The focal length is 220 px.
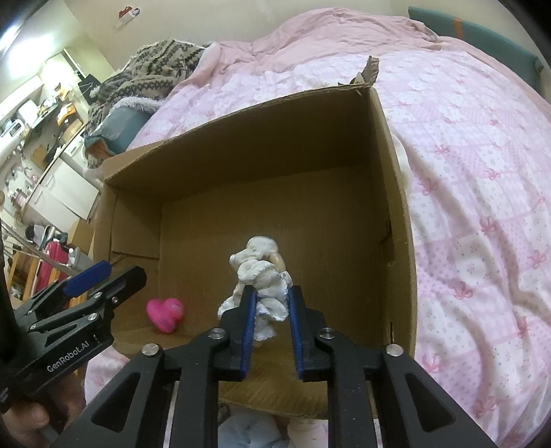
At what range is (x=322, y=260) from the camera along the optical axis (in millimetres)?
189

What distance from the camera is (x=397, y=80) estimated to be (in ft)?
1.196

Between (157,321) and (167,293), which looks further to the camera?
(167,293)

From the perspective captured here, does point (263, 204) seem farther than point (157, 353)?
Yes

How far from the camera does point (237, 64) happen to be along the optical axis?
2.681 feet

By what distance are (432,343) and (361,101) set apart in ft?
0.636

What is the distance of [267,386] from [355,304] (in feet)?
0.325

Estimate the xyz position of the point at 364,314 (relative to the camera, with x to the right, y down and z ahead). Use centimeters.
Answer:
(7.7, 7.6, 16.3)

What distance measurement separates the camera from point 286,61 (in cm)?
71.4

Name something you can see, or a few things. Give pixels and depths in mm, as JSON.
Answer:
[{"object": "open cardboard box", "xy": [399, 212], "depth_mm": 90}, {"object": "white frilly doll", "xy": [260, 272], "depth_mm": 110}]

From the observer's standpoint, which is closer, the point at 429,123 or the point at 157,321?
the point at 157,321

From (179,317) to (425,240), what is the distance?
292mm

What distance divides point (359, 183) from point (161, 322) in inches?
10.18

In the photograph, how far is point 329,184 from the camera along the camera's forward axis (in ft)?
0.666

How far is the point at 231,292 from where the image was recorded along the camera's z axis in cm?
21.4

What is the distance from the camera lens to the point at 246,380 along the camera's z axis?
12.1 cm

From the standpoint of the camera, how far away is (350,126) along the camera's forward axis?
0.140m

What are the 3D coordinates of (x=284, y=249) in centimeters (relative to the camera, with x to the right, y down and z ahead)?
(0.9, 2.4, 20.5)
